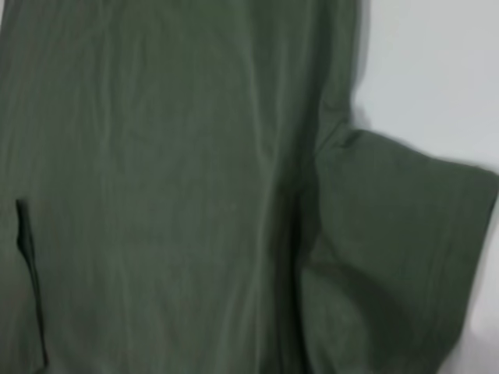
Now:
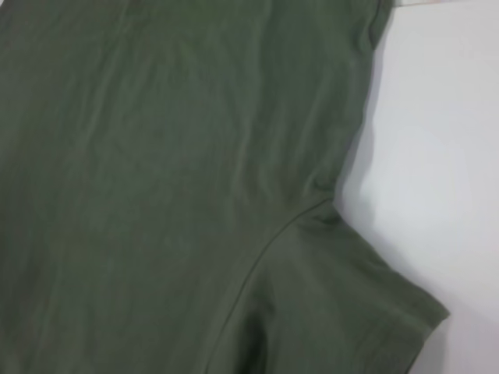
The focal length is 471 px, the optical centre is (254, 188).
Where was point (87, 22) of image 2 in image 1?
[73, 26]
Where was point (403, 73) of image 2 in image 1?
out of view
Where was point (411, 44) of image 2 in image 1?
out of view
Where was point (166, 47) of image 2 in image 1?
[148, 22]
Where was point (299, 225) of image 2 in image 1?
[324, 155]
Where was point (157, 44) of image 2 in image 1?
[139, 22]
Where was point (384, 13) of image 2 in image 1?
out of view
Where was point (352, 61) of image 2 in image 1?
out of view
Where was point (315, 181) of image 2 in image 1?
[328, 103]
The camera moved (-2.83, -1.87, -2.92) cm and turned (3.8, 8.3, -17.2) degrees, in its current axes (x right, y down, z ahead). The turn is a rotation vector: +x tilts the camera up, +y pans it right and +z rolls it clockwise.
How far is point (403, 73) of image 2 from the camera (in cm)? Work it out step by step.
In image 1: out of view, so can't triangulate
Depth ≈ 34.0 cm
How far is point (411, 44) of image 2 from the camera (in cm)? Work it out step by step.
In image 1: out of view, so can't triangulate
Depth ≈ 34.8 cm
